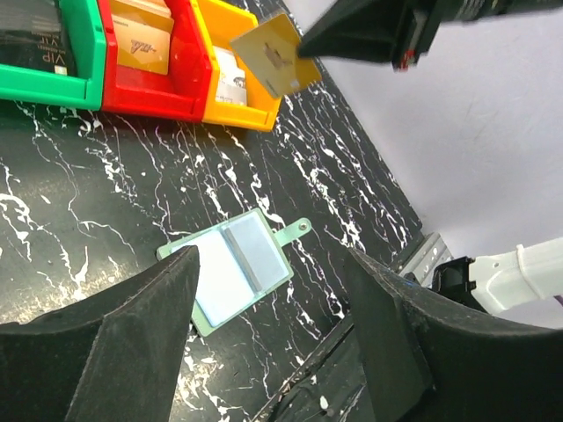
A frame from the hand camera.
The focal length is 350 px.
**Question:** remaining gripper advance to the green bin located at (22, 83)?
**Answer:** 20.5 cm

**Question:** remaining gripper advance to the tan-orange credit card located at (266, 48)?
**Answer:** 21.8 cm

**Question:** Please say distance from gripper finger tip until the red bin located at (174, 96).
**Answer:** 32.0 cm

**Question:** Do I correct left or right to get aligned with the green bin located at (22, 83)?
**Answer:** left

**Question:** Determine the left-right offset of the tan-orange credit card located at (266, 48) from the fingertips.
**Answer:** 0.6 cm to the left

